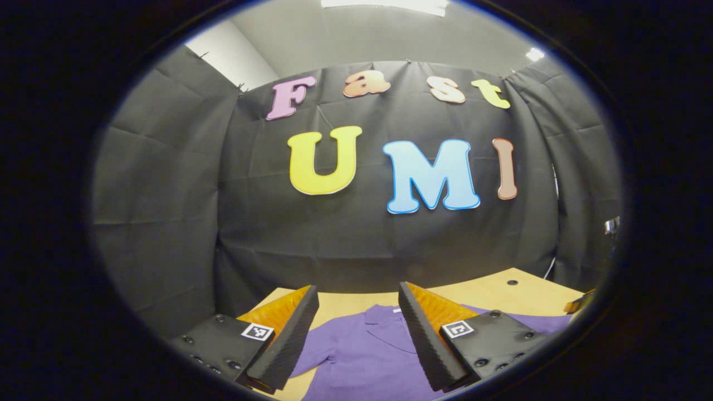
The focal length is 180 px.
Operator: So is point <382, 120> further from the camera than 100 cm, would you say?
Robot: No.
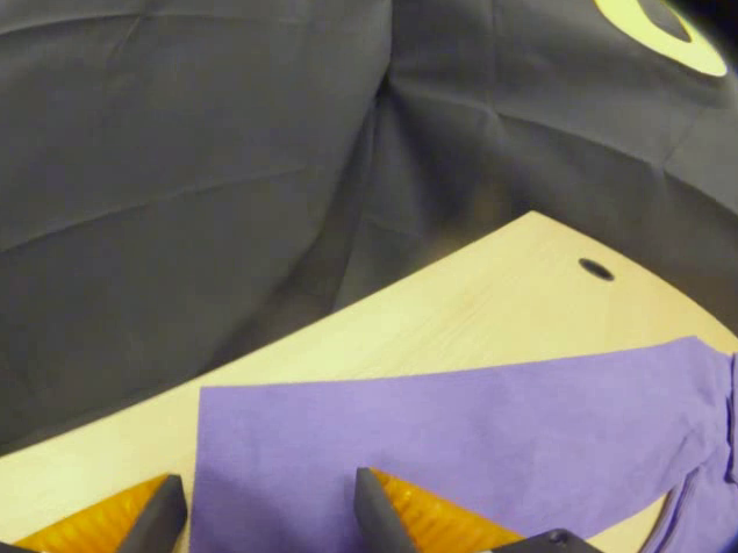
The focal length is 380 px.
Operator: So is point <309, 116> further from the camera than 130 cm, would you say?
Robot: No.
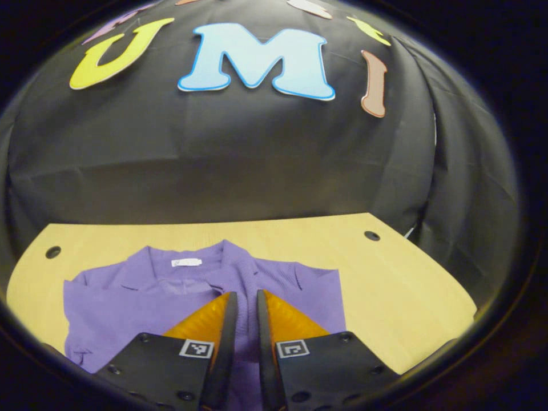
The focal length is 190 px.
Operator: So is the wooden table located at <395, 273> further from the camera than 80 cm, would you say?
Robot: No.
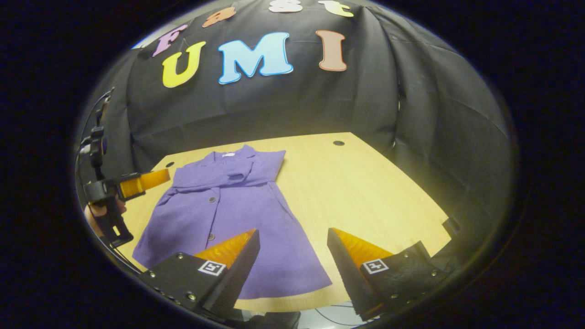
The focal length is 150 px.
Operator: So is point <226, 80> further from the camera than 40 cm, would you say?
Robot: Yes.
